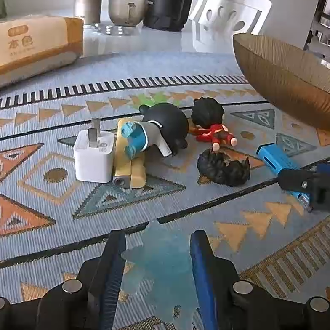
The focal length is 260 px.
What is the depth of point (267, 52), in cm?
41.1
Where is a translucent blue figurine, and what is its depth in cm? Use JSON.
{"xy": [168, 269], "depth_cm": 13.5}
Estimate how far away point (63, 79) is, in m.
0.308
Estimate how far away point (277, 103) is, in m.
0.299
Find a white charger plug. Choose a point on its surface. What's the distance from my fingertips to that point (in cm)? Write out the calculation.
Where the fingertips would meet: at (155, 239), depth ≈ 13.1 cm
White charger plug: at (94, 157), depth ≈ 17.2 cm
Forward = object depth − fingertip depth = 17.2 − 13.1 = 4.1 cm
Right of the fingertips ≈ -4.1 cm
Down from the fingertips ≈ -4.4 cm
Total distance = √(forward² + right² + down²) = √(4.1² + (-4.1)² + (-4.4)²) = 7.3 cm
